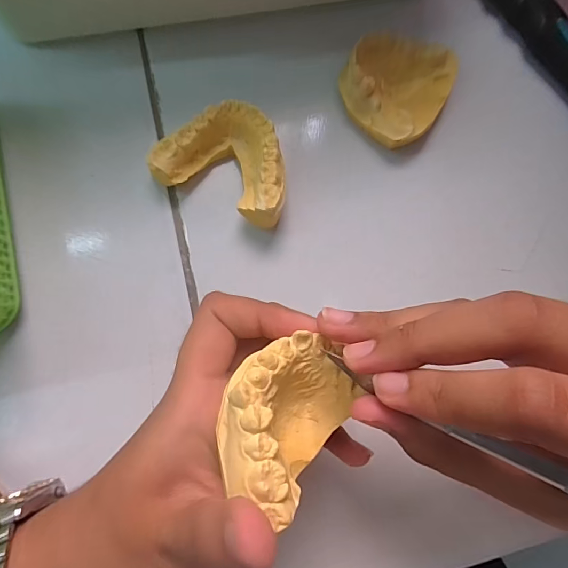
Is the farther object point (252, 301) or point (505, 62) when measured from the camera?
point (505, 62)

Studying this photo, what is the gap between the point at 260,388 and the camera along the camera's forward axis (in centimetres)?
12.8

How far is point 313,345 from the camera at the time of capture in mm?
141

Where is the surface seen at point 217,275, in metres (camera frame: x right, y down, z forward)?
(-0.036, -0.005, 0.218)

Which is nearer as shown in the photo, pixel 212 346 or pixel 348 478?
pixel 212 346

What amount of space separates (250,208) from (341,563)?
7.15 inches

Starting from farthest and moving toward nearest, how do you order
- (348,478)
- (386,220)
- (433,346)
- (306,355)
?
(386,220), (348,478), (306,355), (433,346)

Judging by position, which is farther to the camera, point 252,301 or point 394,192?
point 394,192

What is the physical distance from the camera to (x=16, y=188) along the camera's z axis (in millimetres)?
212

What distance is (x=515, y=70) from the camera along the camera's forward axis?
25.4 centimetres

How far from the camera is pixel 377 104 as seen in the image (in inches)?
8.79

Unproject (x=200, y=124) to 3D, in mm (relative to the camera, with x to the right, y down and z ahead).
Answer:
(-42, -80, 206)

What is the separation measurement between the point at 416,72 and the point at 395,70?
0.48 inches

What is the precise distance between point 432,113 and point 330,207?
76 millimetres

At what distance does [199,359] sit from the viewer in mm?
141

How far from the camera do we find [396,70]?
9.30 inches

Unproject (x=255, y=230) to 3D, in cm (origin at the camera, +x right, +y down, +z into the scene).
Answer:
(-1.5, -2.9, 22.1)

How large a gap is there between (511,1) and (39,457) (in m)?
0.36

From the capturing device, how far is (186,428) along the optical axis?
0.433 feet

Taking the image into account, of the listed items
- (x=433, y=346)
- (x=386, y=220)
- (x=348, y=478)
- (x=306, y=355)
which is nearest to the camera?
(x=433, y=346)

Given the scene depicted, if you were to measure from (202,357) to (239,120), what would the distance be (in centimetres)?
13.1

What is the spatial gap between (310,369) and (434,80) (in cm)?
18.8

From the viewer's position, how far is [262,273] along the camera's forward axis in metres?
0.22
